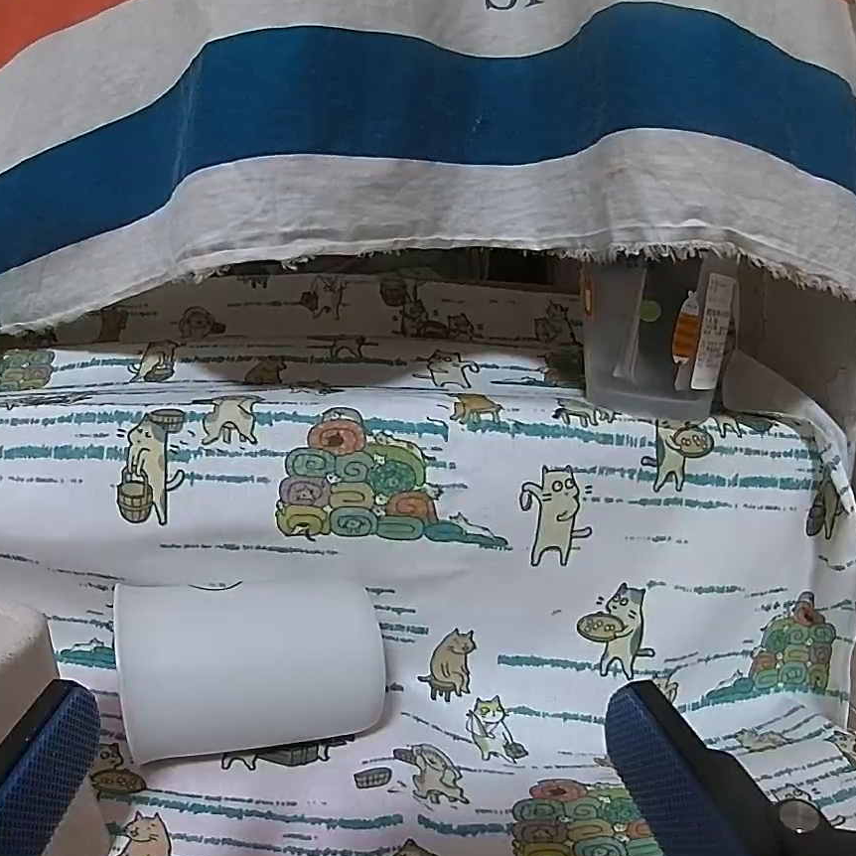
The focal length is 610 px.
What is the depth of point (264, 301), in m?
0.417
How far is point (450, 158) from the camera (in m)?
0.267
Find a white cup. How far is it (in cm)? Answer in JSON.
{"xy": [268, 663], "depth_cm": 23.7}
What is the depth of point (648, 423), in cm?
28.1
